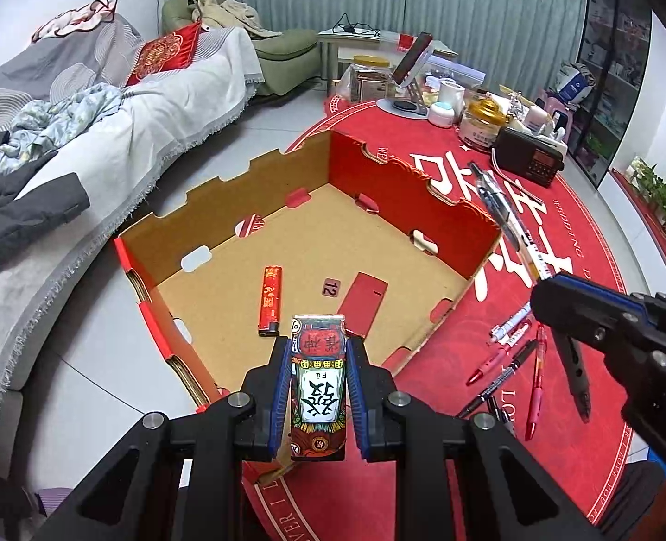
**Question:** What is the distance between the camera and the card box at [318, 383]?
**Answer:** About 4.4 inches.

**Question:** Between the point at [121, 422] and the point at [286, 54], how much farther out is the latter?
**Answer:** Estimated 36.6 inches.

**Question:** What distance separates the point at [113, 168] from the camera?
**Answer:** 24.3 inches from the camera.

**Question:** Please report the distance between the lens and the point at [167, 248].
**Answer:** Its depth is about 10.6 inches.

**Question:** Depth of the point at [455, 101] from the viewer?
**Answer:** Maybe 21.8 inches.

**Question:** What's the distance from my viewpoint to the point at [376, 322]?
**Answer:** I'd estimate 10.8 inches.

